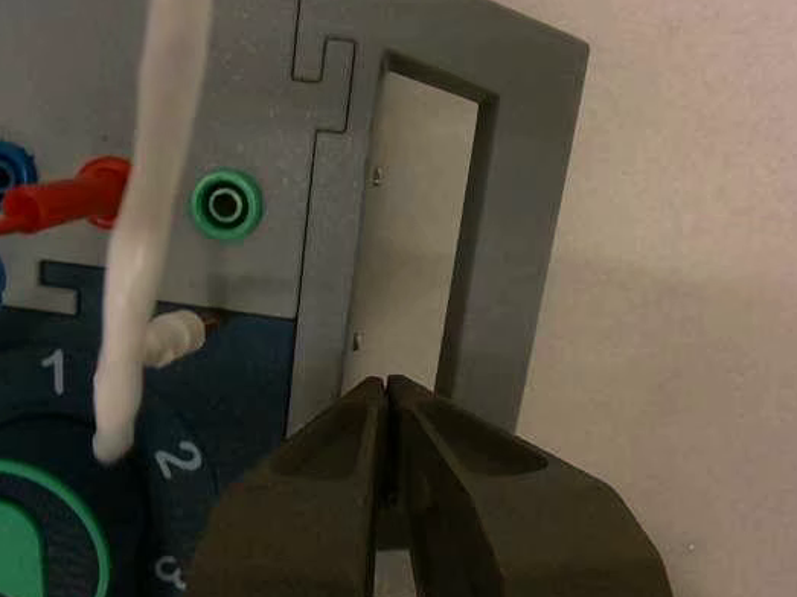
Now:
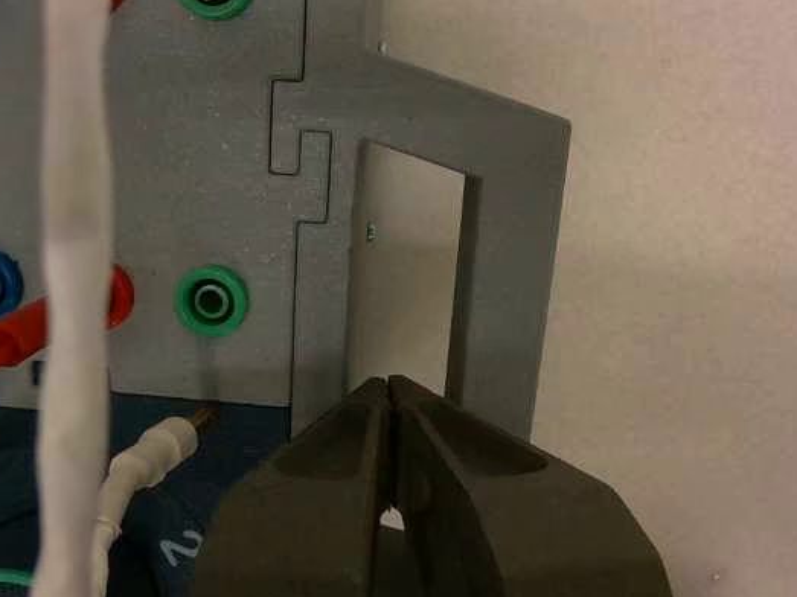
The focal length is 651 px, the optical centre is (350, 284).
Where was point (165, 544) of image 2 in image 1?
[160, 455]
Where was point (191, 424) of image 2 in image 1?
[200, 319]
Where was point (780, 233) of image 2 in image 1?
[774, 207]
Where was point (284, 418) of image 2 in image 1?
[289, 331]
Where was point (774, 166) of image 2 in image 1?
[772, 140]
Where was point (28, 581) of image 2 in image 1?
[25, 472]
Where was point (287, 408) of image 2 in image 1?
[293, 321]
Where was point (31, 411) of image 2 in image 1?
[35, 312]
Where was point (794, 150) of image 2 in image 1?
[792, 124]
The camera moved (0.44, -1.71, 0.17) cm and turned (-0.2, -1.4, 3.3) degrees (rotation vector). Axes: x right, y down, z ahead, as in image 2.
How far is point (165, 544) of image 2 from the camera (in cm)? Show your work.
In image 1: (160, 455)
Lens distortion: small
Corrected for the turn = (160, 455) rotated by (0.2, 1.4, -3.3) degrees = (187, 462)
Parallax in y = 462 - 544 = -82 px
Pixels from centre = 462 - 284 = 178 px
Depth = (focal length * move down - pixels from centre * move ahead) / parallax = (651 * (-1.71) - 178 * 0.17) / (-82) = (-1113.21 - 30.26) / (-82) = -1143.47 / (-82) = 13.9 cm
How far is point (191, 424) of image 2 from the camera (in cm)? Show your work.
In image 1: (200, 319)
Lens distortion: small
Corrected for the turn = (200, 319) rotated by (0.2, 1.4, -3.3) degrees = (219, 325)
Parallax in y = 325 - 424 = -99 px
Pixels from centre = 325 - 284 = 41 px
Depth = (focal length * move down - pixels from centre * move ahead) / parallax = (651 * (-1.71) - 41 * 0.17) / (-99) = (-1113.21 - 6.97) / (-99) = -1120.18 / (-99) = 11.3 cm
